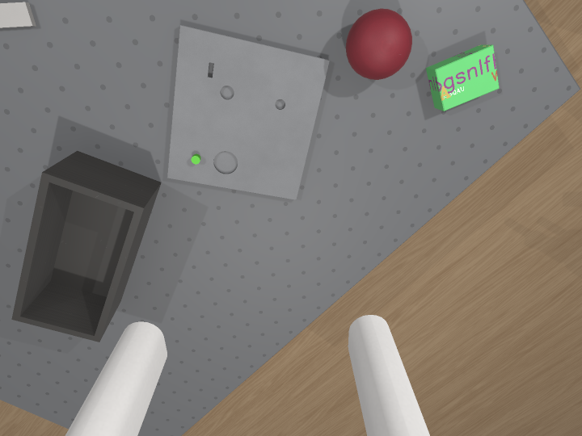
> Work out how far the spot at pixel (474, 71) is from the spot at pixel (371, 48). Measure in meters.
0.115 m
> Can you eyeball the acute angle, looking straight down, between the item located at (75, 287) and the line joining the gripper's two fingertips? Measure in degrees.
64°
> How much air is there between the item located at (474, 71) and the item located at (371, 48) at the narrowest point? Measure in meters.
0.033 m
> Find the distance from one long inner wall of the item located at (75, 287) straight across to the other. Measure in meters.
0.072 m
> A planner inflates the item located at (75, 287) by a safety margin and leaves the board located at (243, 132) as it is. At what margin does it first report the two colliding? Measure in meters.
0.011 m
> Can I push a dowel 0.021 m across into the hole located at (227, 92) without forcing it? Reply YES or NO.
NO
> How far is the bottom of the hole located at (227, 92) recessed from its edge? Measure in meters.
0.004 m
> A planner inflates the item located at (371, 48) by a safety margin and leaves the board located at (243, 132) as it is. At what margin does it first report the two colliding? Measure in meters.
0.017 m
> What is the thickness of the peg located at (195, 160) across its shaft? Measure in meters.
0.009 m
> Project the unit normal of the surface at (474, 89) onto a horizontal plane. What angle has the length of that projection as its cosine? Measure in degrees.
90°
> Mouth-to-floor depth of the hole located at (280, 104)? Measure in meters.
0.004 m
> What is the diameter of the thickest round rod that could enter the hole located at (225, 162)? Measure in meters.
0.025 m
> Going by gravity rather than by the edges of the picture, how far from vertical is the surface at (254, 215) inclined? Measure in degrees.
90°
